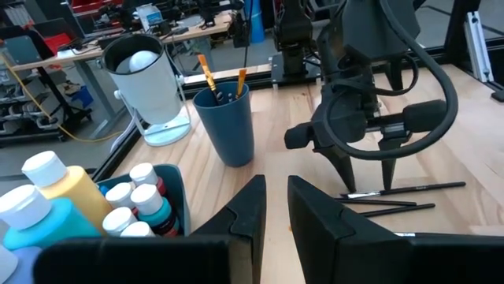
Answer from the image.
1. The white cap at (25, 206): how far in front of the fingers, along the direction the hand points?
64 mm from the fingertips.
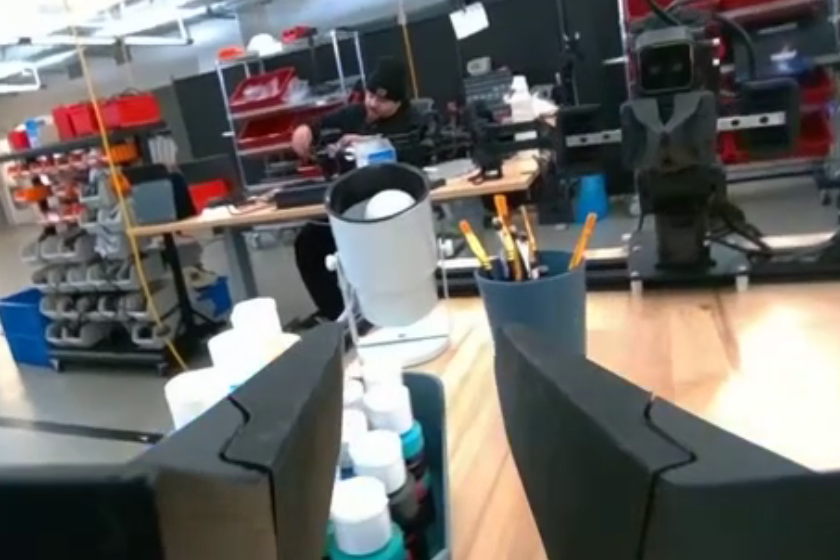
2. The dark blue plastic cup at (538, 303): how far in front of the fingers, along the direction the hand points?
308 mm from the fingertips.
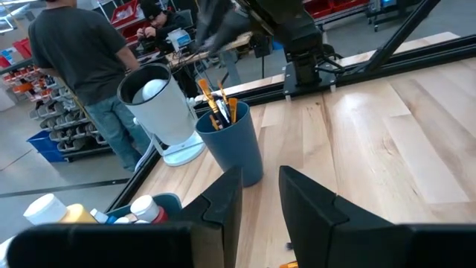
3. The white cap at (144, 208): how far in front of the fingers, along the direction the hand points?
136 mm from the fingertips.
